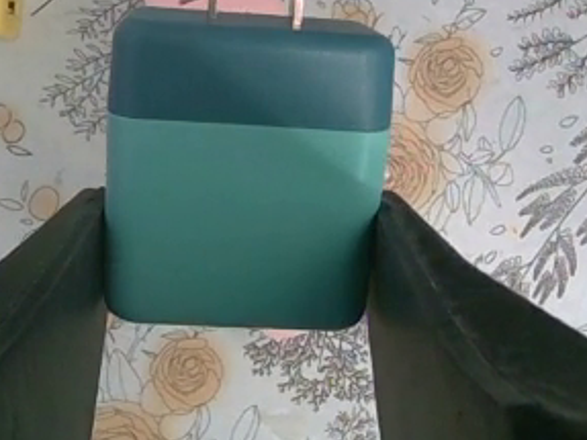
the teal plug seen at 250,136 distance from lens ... 0.123 m
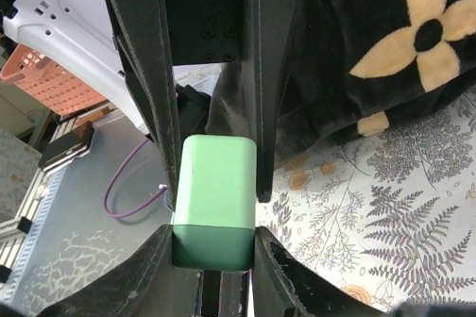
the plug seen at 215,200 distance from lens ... 0.131 m
